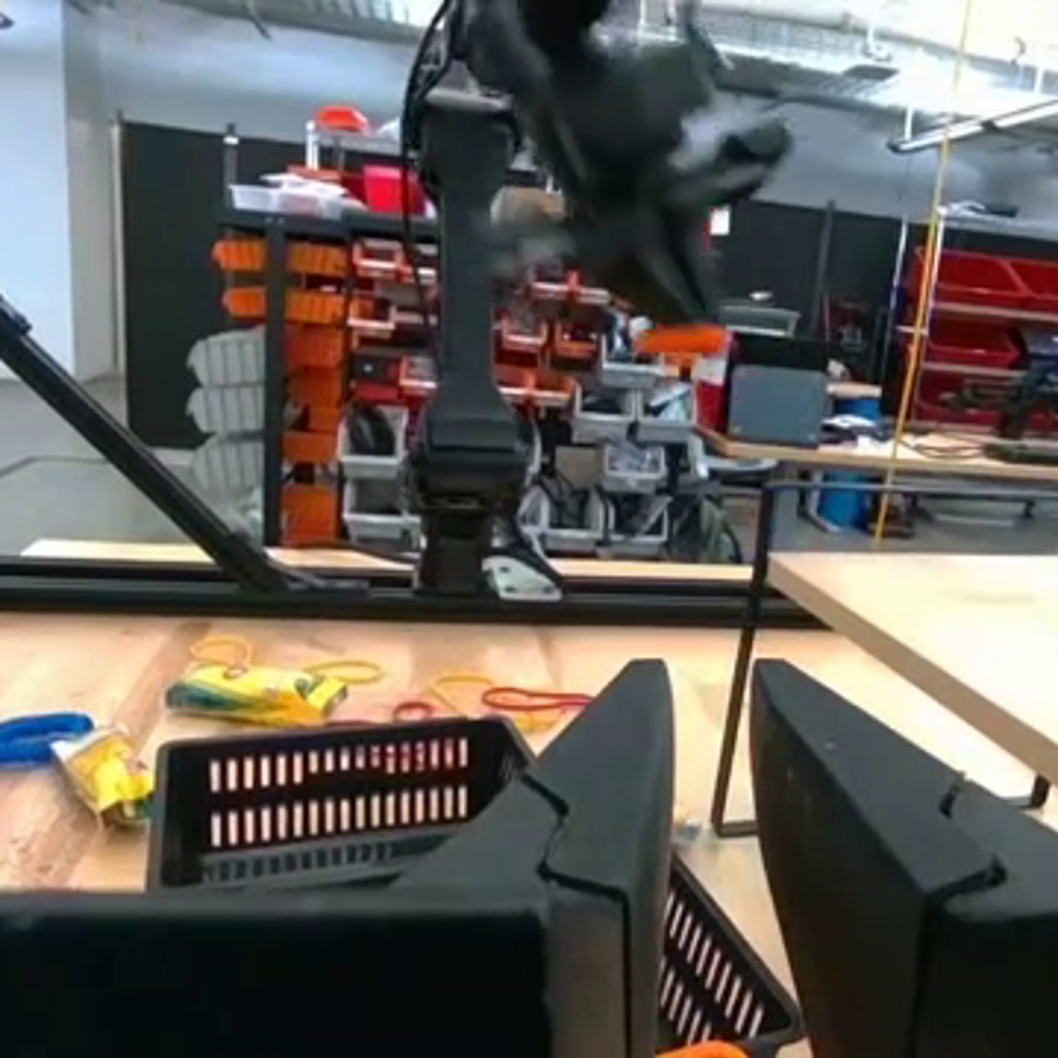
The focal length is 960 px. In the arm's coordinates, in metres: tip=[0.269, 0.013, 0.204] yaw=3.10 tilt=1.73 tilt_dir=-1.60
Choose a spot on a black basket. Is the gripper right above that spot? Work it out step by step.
Black basket: pixel (298, 809)
Spot straight below the gripper: below the picture
Error right in the picture ≈ -0.140 m
Error up in the picture ≈ 0.289 m
Picture right, in the arm's axes = (cos(yaw), sin(yaw)) = (cos(3.10), sin(3.10)) = (-0.999, 0.042)
Picture up, in the arm's axes = (-sin(yaw), cos(yaw)) = (-0.042, -0.999)
Move = error right × picture right + error up × picture up = -0.140 × (-0.999, 0.042) + 0.289 × (-0.042, -0.999) = (0.128, -0.295) m
Target = tip + move = (0.269, 0.013) + (0.128, -0.295) = (0.397, -0.282) m
Length of the move = √(0.128² + (-0.295)²) = 0.322 m
Lined up (within 0.02 m)? 0.322 ≥ 0.02, so no
